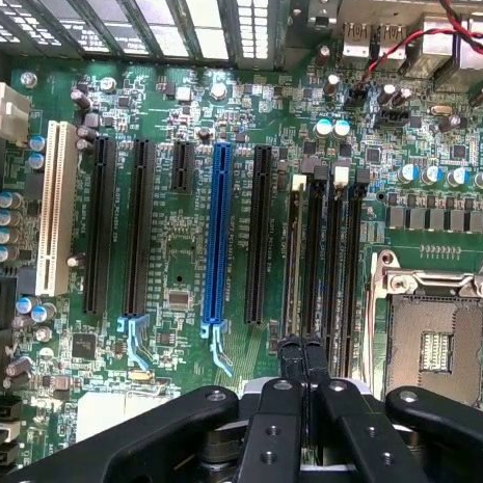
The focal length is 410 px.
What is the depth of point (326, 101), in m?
0.216
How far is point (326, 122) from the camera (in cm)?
20.7
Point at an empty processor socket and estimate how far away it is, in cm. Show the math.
Pixel: (437, 337)
Endpoints: (388, 346), (481, 352)
Apparent span = √((481 - 388)² + (352 - 346)²) = 93 px
Physical span ≈ 4.9 cm
Distance = focal length × physical span / apparent span = 410 × 4.9 / 93 = 21.6 cm
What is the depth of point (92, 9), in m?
0.170
